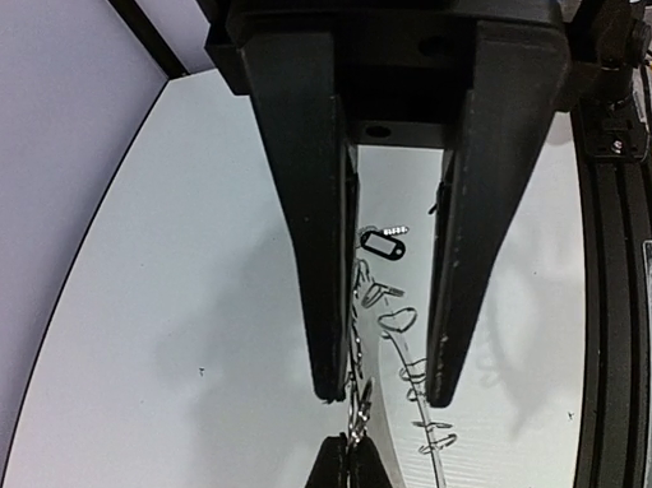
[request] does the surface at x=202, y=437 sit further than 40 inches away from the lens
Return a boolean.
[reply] False
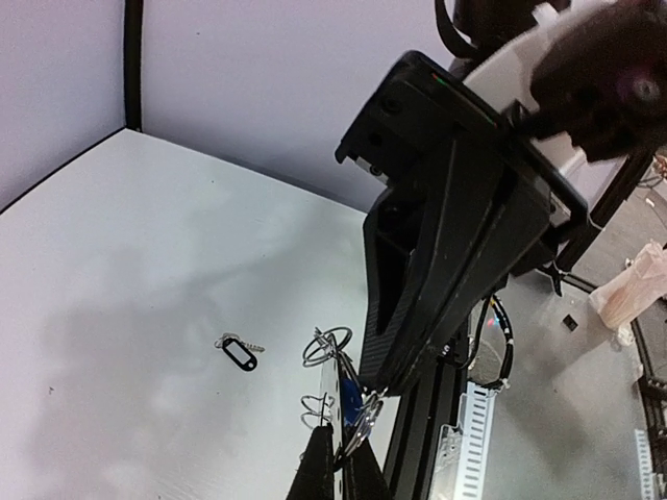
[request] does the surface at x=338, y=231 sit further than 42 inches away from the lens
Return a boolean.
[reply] False
